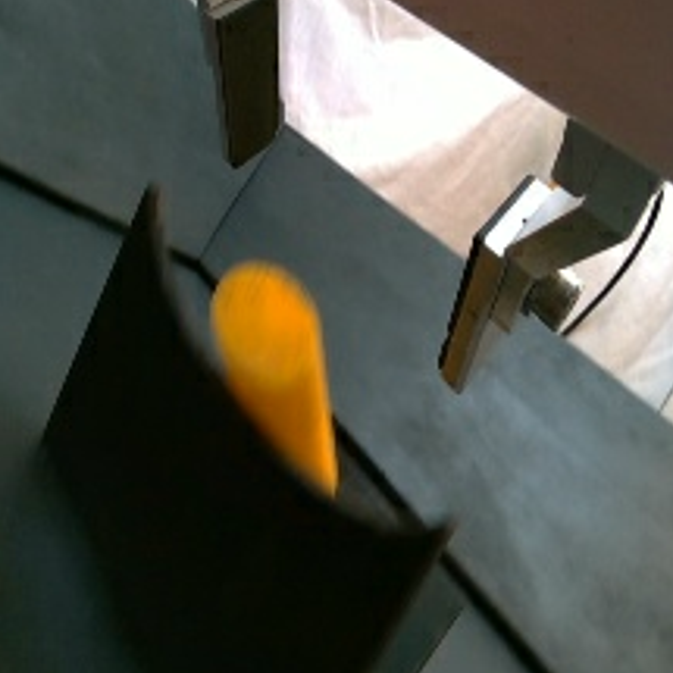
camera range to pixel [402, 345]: 408 mm.
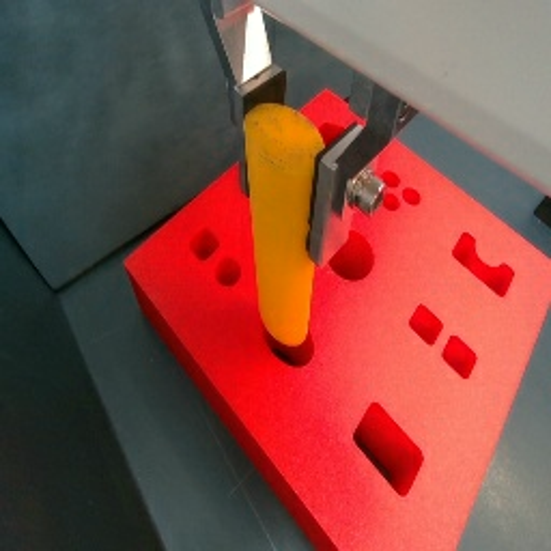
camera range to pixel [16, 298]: 213 mm.
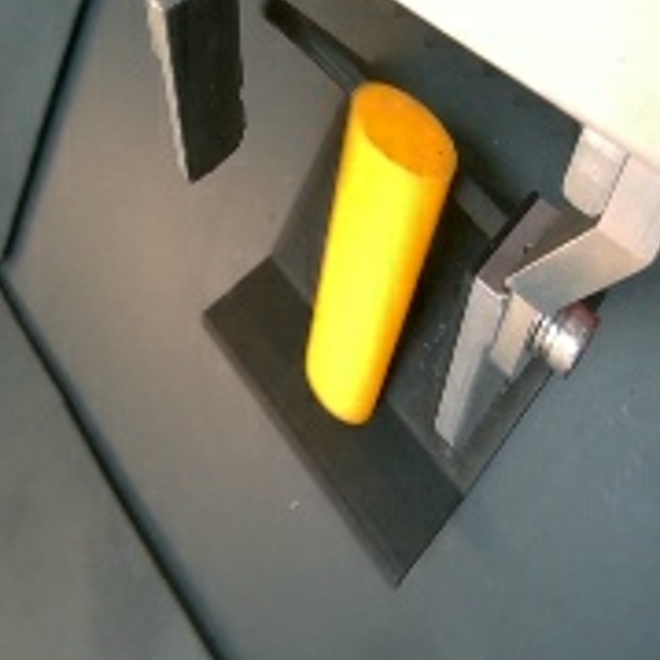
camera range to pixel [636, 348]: 207 mm.
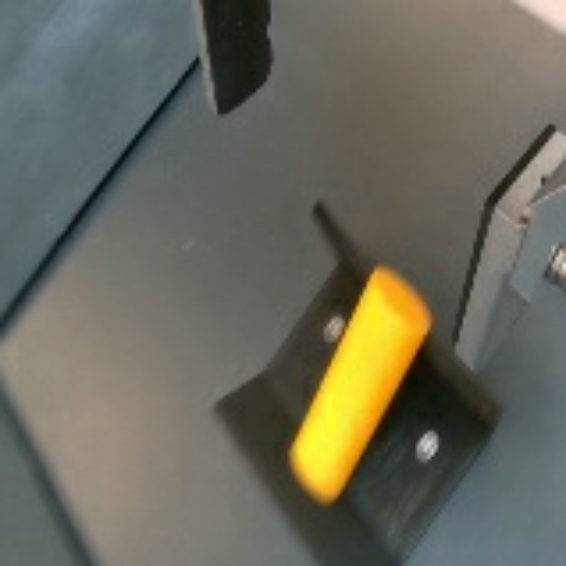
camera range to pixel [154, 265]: 398 mm.
